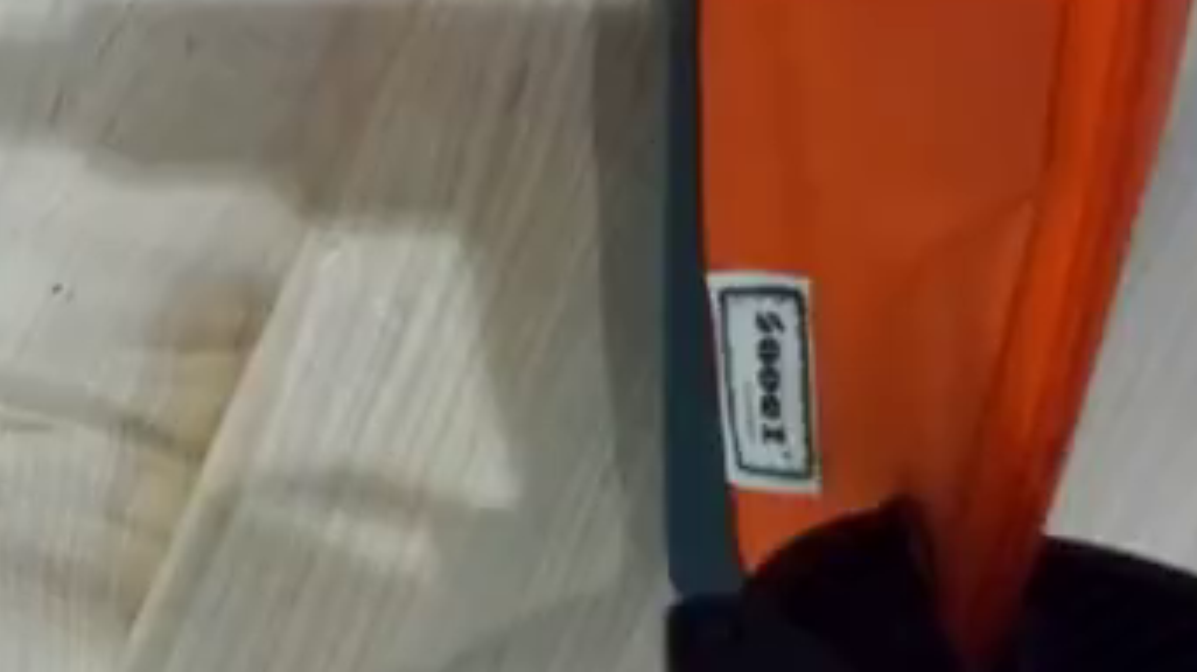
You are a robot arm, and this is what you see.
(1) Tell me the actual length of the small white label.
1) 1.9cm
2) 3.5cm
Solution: 2)
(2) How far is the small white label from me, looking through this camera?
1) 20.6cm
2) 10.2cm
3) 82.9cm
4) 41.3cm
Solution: 1)
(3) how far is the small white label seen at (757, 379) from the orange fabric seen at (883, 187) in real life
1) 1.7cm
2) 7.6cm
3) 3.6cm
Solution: 3)
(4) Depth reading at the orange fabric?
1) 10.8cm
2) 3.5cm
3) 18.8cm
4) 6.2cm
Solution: 3)
